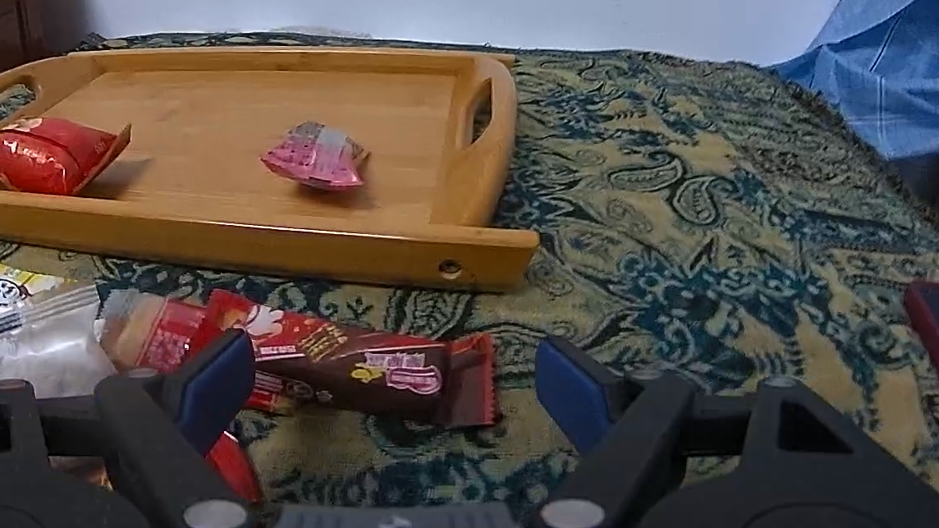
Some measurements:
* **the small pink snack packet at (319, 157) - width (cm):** 3.7
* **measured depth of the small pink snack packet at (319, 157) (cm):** 26.6
